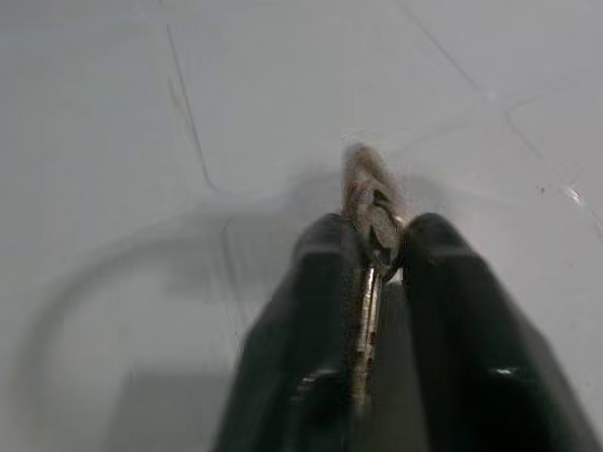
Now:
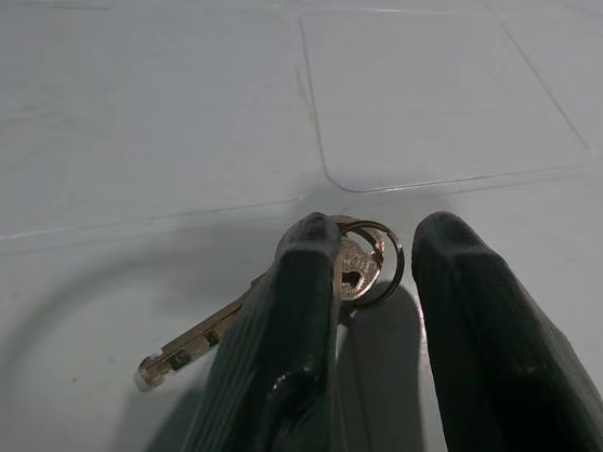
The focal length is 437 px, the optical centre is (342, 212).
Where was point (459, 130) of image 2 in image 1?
[345, 103]
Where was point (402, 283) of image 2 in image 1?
hidden
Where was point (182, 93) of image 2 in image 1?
[46, 132]
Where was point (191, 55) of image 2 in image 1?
[52, 90]
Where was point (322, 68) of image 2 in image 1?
[195, 72]
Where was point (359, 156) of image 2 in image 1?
[242, 154]
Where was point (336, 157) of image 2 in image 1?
[217, 161]
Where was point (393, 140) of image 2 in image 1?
[276, 129]
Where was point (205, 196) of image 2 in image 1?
[80, 235]
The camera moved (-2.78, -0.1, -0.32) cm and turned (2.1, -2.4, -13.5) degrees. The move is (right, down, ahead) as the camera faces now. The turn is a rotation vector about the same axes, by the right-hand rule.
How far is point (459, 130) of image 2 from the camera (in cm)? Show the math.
Same point in image 1: (345, 103)
Lens distortion: small
With the camera's turn undone = (345, 103) rotated by (-2.1, 2.4, 13.5) degrees = (386, 125)
Shift in x = 386 - 459 = -73 px
Pixels from centre = 386 - 342 = 44 px
Depth = (focal length * move right - pixels from centre * move ahead) / shift = (437 * (-2.78) - 44 * (-0.32)) / (-73) = (-1214.86 - (-14.08)) / (-73) = -1200.78 / (-73) = 16.4 cm
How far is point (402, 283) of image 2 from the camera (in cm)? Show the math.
Same point in image 1: hidden, so can't triangulate
Estimated depth ~ 13.2 cm
